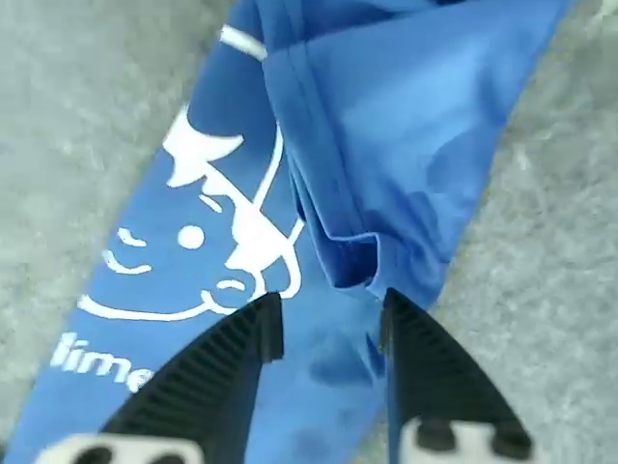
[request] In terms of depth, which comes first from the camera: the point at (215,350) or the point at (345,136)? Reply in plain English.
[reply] The point at (215,350) is closest.
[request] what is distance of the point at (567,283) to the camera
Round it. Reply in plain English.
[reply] Roughly 19 centimetres.
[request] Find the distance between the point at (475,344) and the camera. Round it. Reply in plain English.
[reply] Looks like 20 centimetres.
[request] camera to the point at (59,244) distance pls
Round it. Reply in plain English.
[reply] I'd estimate 20 centimetres.
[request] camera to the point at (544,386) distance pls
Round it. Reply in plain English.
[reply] I'd estimate 21 centimetres.
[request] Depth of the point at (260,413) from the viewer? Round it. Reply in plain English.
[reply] Maybe 22 centimetres.
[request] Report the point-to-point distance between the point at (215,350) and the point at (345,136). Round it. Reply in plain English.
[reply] Best guess: 9 centimetres.
